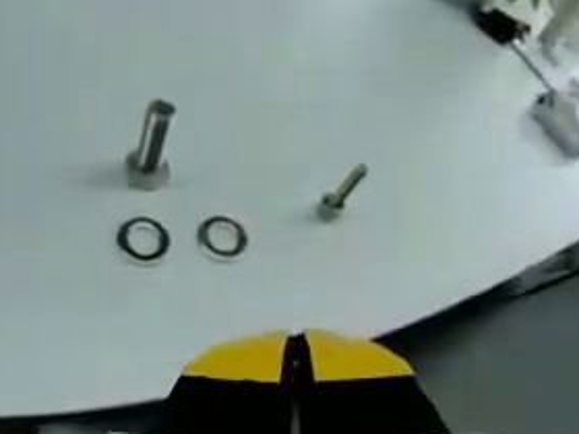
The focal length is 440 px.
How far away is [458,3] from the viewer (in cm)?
93.8

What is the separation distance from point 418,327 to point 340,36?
1.311ft

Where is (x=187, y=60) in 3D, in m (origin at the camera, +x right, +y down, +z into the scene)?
(-0.101, -0.151, 0.402)

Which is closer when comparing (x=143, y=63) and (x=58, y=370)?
(x=58, y=370)

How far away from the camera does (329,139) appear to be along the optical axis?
1.385 feet

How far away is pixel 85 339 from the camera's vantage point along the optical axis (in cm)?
23.3

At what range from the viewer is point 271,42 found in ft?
1.578

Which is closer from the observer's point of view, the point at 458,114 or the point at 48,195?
the point at 48,195

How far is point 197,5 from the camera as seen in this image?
1.524 feet

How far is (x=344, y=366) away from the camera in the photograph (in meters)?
0.091

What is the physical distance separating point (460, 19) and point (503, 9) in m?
0.173

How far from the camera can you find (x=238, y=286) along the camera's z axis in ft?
0.976

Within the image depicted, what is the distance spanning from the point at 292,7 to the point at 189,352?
18.87 inches

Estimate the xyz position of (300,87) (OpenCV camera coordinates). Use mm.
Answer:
(12, -137, 453)

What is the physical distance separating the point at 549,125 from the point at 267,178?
0.597 metres

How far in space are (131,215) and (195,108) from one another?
12.8cm

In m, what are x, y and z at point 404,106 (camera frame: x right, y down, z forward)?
(0.143, -0.134, 0.518)

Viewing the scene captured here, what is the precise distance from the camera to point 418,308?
1.142 feet

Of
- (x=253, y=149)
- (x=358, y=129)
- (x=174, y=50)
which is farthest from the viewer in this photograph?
(x=358, y=129)

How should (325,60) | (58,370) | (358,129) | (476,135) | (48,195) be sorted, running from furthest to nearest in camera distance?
(476,135)
(325,60)
(358,129)
(48,195)
(58,370)

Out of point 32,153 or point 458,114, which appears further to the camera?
point 458,114

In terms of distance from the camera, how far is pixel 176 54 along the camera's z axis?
0.401 metres

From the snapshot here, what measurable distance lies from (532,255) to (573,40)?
1042 mm
